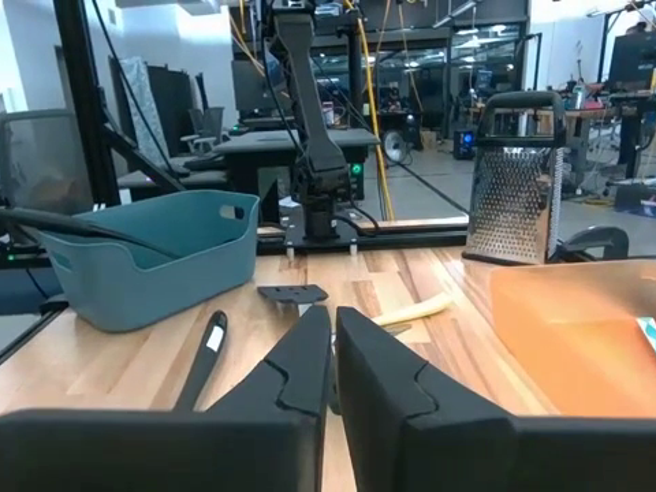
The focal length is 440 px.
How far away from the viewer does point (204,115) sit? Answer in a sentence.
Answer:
The distance from the camera to point (204,115) comes out to 552 cm.
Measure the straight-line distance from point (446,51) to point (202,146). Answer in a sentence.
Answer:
As the crow flies, point (446,51) to point (202,146) is 337 cm.
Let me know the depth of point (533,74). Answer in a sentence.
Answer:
The distance from the camera to point (533,74) is 559 cm.
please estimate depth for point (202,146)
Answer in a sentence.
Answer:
The camera depth at point (202,146) is 516 cm.
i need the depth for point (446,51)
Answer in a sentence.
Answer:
Point (446,51) is at a depth of 586 cm.
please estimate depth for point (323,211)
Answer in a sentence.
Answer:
The estimated depth of point (323,211) from the camera is 76 cm.
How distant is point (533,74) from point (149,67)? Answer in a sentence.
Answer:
Point (533,74) lies at a distance from point (149,67) of about 477 cm.
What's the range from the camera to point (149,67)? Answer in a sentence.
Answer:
Measured from the camera, point (149,67) is 545 cm away.
